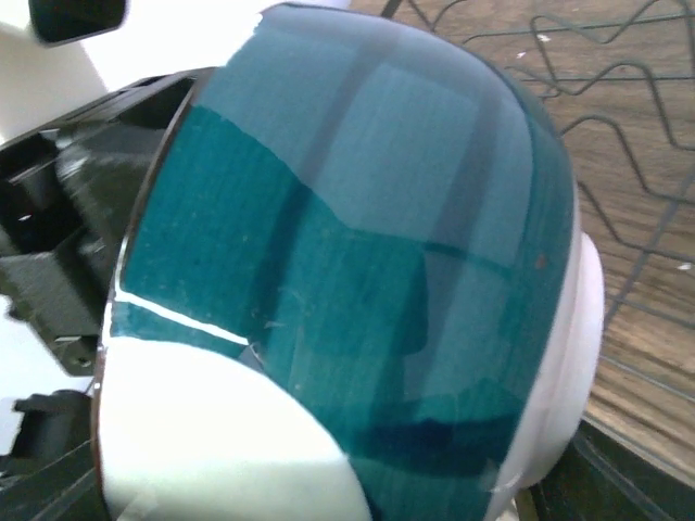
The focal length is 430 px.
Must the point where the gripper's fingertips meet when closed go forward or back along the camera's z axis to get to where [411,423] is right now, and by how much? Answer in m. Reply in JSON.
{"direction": "back", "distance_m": 0.044}

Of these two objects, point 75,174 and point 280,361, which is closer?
point 280,361

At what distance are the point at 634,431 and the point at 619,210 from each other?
0.124 meters

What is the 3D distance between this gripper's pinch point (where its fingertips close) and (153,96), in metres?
0.108

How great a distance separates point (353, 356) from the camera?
5.0 centimetres

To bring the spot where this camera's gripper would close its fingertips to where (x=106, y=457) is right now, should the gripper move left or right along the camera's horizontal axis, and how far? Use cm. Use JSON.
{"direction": "left", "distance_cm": 3.2}

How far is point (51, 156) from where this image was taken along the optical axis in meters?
0.108

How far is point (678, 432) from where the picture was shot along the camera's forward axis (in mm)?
191

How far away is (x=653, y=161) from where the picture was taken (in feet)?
0.810

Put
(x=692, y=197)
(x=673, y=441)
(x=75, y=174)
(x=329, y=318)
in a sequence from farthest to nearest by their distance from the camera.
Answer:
(x=692, y=197) > (x=673, y=441) > (x=75, y=174) > (x=329, y=318)

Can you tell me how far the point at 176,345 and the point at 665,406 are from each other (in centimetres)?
23.3

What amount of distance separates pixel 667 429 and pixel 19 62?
28.3cm

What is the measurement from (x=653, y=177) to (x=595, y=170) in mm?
33

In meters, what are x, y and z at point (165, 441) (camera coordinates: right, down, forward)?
(-0.022, 0.022, 0.052)

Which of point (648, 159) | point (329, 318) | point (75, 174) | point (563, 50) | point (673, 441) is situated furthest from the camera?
point (563, 50)

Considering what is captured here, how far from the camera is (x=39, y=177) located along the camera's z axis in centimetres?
10.0

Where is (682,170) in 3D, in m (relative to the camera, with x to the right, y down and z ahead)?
(0.188, -0.050, 0.234)

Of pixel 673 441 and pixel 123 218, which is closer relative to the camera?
pixel 123 218

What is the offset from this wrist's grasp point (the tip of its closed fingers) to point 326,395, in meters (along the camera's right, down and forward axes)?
(-0.004, -0.019, -0.045)

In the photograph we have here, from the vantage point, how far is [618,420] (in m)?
0.208

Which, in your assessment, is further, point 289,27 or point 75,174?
point 75,174

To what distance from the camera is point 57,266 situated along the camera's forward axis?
10.0 centimetres

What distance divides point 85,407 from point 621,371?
1.442 feet

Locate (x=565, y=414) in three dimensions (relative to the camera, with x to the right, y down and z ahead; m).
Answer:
(0.033, 0.023, 0.064)

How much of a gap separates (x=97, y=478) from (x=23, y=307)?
0.073 meters

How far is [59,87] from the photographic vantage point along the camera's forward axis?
0.124 metres

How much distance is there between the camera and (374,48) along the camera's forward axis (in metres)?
0.060
